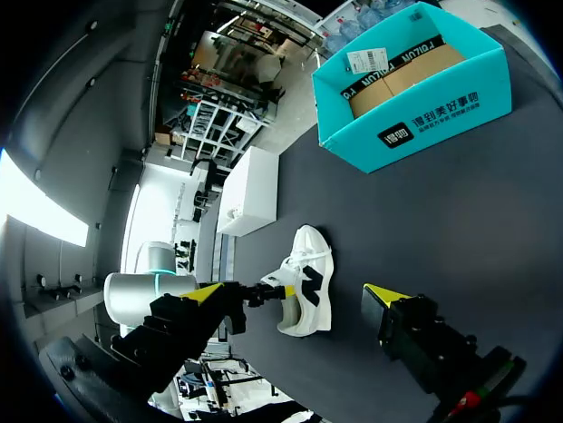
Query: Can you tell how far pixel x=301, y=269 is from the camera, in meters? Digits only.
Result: 0.431
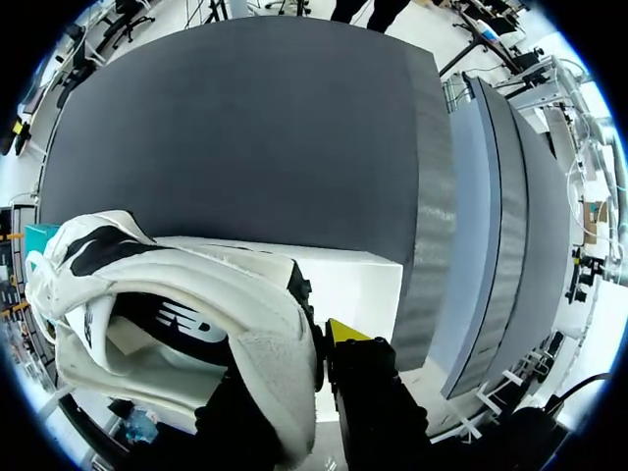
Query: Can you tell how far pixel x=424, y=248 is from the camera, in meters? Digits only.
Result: 0.413
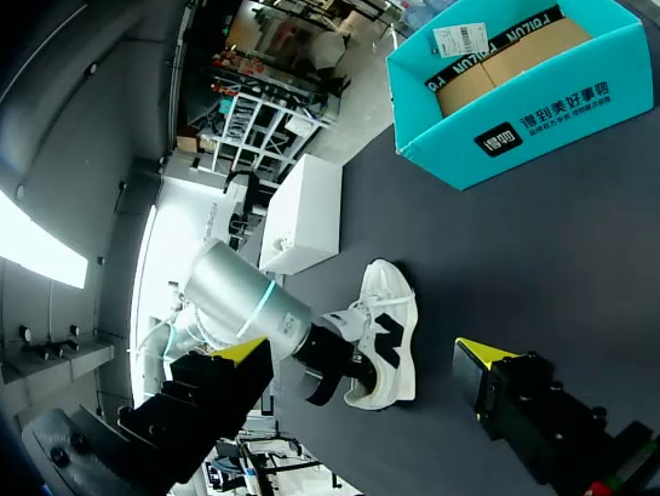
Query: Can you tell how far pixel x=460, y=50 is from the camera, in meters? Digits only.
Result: 0.350
